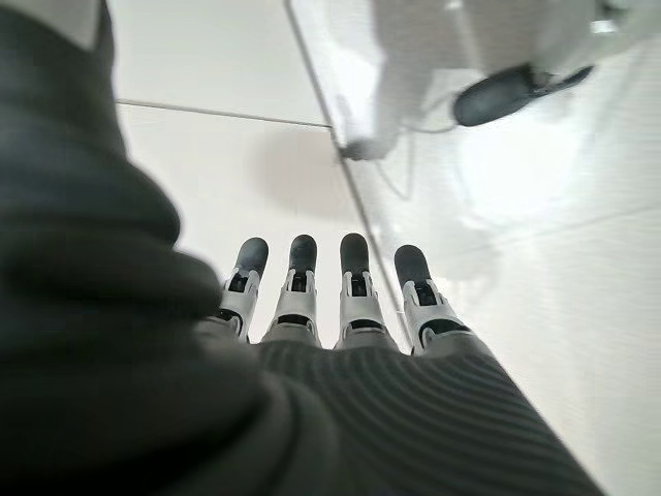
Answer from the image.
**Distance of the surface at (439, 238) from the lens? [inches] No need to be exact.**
21 inches

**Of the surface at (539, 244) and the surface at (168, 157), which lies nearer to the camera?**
the surface at (168, 157)

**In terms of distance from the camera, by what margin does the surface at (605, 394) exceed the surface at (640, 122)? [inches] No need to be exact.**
4 inches

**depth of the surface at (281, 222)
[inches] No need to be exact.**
13 inches

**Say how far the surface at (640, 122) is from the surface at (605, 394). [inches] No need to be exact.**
17 inches

